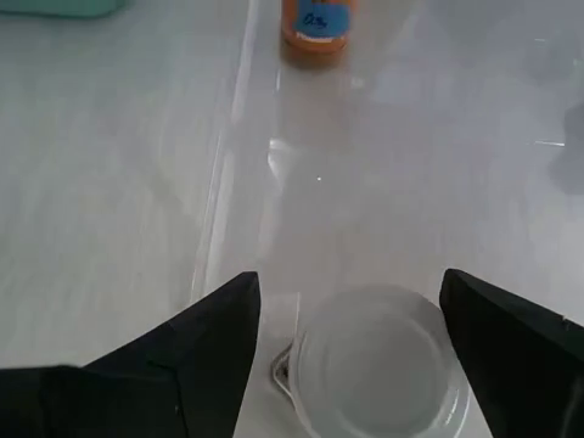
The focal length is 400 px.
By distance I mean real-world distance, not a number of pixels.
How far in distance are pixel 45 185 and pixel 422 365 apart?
20.9 centimetres

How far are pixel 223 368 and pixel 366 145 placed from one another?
0.585 ft

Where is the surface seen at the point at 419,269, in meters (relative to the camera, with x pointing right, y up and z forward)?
(0.068, -0.027, 0.207)

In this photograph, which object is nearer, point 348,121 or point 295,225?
point 295,225

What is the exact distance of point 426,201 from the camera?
22.0 cm

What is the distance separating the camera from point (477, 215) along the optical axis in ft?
0.716

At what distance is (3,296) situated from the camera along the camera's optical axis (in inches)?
7.75

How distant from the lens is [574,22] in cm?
26.9

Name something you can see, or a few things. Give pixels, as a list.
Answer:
- white-lidded spice jar (375, 364)

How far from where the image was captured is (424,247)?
211 mm

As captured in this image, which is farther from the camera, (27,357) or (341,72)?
(341,72)

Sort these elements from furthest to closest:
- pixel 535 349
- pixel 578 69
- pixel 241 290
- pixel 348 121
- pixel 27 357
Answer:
1. pixel 578 69
2. pixel 348 121
3. pixel 27 357
4. pixel 241 290
5. pixel 535 349

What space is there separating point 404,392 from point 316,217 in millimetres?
131

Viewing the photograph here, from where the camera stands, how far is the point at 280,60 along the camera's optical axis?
0.248 m

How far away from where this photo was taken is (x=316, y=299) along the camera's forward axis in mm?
200

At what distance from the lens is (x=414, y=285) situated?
0.204 metres

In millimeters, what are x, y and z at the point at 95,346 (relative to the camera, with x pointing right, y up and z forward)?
(-92, -60, 191)

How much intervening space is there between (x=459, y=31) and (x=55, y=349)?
30.3 cm
